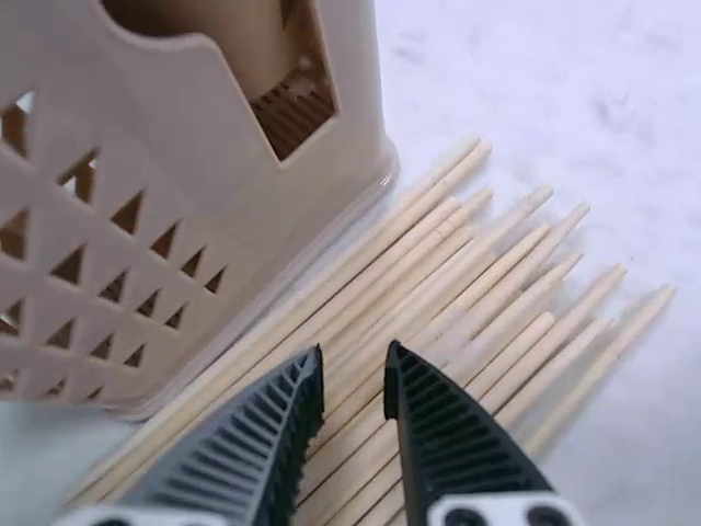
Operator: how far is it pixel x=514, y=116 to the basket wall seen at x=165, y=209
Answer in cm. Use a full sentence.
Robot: The basket wall seen at x=165, y=209 lies at a distance from pixel x=514, y=116 of about 14.9 cm.
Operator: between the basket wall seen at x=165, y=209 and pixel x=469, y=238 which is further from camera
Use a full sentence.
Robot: Of the two, the basket wall seen at x=165, y=209 and pixel x=469, y=238, the farther is pixel x=469, y=238.
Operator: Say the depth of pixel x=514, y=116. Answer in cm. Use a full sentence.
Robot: From where the picture was taken, pixel x=514, y=116 is about 20.3 cm away.
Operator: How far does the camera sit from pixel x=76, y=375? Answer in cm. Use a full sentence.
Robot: The distance from the camera to pixel x=76, y=375 comes out to 13.3 cm.
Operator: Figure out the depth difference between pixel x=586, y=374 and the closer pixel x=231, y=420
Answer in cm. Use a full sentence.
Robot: How much farther pixel x=586, y=374 is than pixel x=231, y=420 from the camera: 6.5 cm.
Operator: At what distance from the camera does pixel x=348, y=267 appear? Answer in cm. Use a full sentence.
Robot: From the lens, pixel x=348, y=267 is about 18.5 cm away.
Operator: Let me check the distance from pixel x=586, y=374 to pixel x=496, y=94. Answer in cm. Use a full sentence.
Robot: The distance from pixel x=586, y=374 to pixel x=496, y=94 is 11.7 cm.
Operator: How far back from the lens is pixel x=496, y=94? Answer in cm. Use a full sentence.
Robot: The camera is separated from pixel x=496, y=94 by 20.8 cm.
